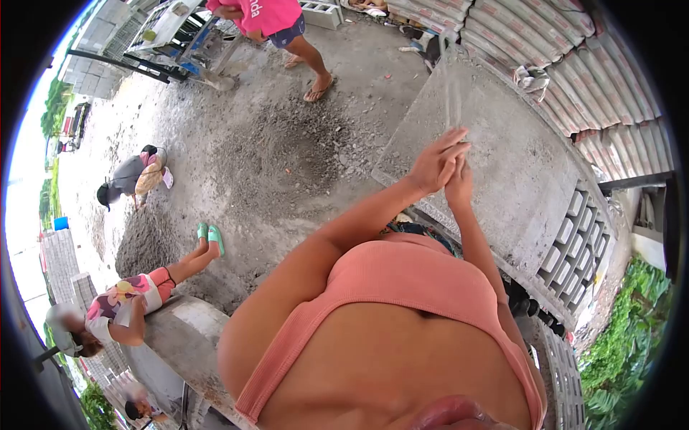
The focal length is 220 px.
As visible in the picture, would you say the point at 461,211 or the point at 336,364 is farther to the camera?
the point at 461,211

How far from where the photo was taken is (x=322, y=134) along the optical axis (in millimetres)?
1298

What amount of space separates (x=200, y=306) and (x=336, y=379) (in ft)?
3.947

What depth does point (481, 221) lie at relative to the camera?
0.499 metres

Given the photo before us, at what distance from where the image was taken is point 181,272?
106.8cm

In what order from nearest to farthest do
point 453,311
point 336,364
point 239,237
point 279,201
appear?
point 336,364, point 453,311, point 279,201, point 239,237

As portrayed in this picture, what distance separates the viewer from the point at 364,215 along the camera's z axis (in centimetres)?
40.9

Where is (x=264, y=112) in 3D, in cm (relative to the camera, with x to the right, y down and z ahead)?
(-55.3, -81.3, 132.8)

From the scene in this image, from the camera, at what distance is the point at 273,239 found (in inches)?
56.53

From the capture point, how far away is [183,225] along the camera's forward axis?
1578 mm

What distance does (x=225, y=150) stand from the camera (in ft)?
4.688

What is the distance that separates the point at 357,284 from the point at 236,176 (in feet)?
4.840

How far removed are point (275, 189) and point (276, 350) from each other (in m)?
1.285

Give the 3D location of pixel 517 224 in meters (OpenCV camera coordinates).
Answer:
(0.496, -0.009, 0.482)

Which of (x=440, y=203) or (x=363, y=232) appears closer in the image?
(x=363, y=232)

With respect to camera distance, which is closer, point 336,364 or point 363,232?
point 336,364

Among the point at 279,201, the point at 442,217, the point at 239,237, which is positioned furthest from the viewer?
the point at 239,237

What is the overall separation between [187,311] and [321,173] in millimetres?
1122

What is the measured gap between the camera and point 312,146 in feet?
4.240

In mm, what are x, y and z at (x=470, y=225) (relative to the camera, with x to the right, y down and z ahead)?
(246, -3, 376)

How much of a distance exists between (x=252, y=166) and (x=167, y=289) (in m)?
0.971

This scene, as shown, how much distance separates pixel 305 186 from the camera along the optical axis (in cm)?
133.6

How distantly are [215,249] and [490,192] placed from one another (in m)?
1.717
